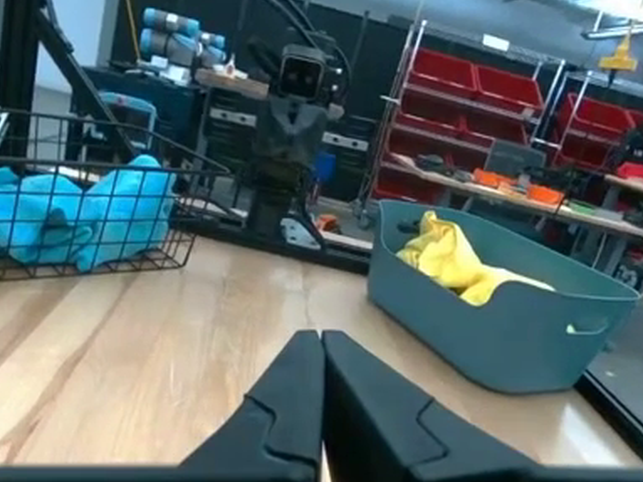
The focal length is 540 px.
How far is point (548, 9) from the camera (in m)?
4.405
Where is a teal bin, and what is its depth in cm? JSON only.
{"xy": [521, 341], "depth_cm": 49.1}
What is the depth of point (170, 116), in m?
2.550
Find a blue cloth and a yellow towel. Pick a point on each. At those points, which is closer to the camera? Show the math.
Blue cloth: pixel (27, 219), depth ≈ 50.6 cm
Yellow towel: pixel (439, 252), depth ≈ 60.7 cm
Depths: 50.6 < 60.7
Closer: blue cloth
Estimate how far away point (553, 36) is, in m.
4.447
